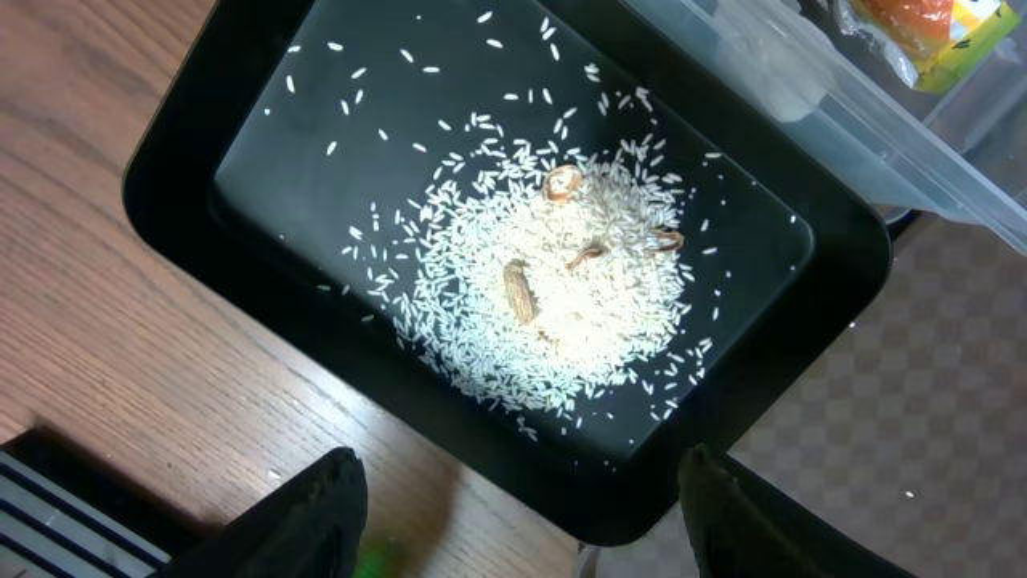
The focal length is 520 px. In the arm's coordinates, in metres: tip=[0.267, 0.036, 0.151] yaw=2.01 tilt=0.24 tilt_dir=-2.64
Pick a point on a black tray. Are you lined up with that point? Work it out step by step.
Black tray: at (254, 238)
Where the gripper would land: (520, 292)
Error right in the picture ~ -0.129 m
Error up in the picture ~ 0.022 m
Picture right, in the arm's axes = (cos(yaw), sin(yaw)) = (cos(2.01), sin(2.01)) = (-0.425, 0.905)
Picture up, in the arm's axes = (-sin(yaw), cos(yaw)) = (-0.905, -0.425)
Move = error right * picture right + error up * picture up = -0.129 * (-0.425, 0.905) + 0.022 * (-0.905, -0.425) = (0.035, -0.126) m
Goal = tip + move = (0.267, 0.036) + (0.035, -0.126) = (0.302, -0.090) m
Distance to move = sqrt(0.035**2 + (-0.126)**2) = 0.131 m
Lined up (within 0.02 m)? 0.131 >= 0.02, so no
